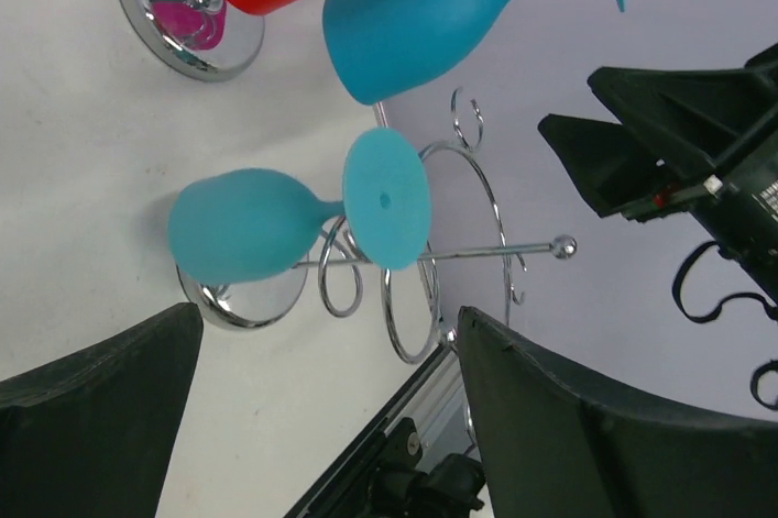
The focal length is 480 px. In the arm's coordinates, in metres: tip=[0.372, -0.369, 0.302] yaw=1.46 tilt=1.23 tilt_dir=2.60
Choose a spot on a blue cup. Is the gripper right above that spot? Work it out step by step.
Blue cup: at (400, 33)
Spot straight below the gripper: (28, 318)
Offset right in the image ≈ 0.113 m
Offset up in the image ≈ 0.175 m
Image right, in the arm's axes = (cos(yaw), sin(yaw)) = (cos(1.46), sin(1.46)) = (0.111, 0.994)
Image up, in the arm's axes = (-sin(yaw), cos(yaw)) = (-0.994, 0.111)
Move = offset right · image right + offset up · image up = 0.113 · (0.111, 0.994) + 0.175 · (-0.994, 0.111) = (-0.161, 0.132) m
New position = tip + move = (0.372, -0.369) + (-0.161, 0.132) = (0.211, -0.237) m
Length of the move = √((-0.161)² + 0.132²) = 0.208 m
Lined up (within 0.02 m)? 0.208 ≥ 0.02, so no
